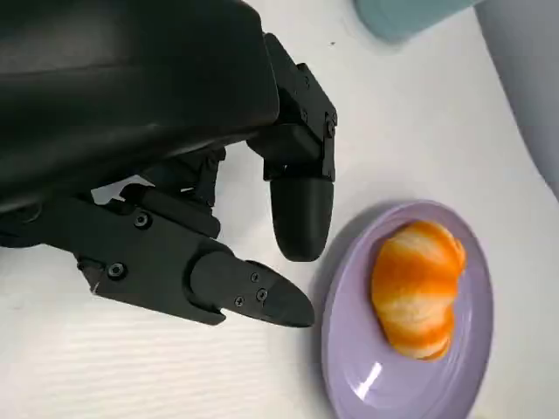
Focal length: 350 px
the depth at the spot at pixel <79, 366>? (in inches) The spot at pixel <79, 366> sits about 6.5 in away.
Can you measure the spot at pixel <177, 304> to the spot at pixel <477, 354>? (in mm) My estimate is 327 mm.
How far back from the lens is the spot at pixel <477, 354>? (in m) Looks like 0.318 m.
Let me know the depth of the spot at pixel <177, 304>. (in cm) The spot at pixel <177, 304> sits about 9.1 cm away.
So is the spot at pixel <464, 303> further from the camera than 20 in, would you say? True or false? False.
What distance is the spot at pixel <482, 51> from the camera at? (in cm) Roughly 38.0 cm from the viewpoint.
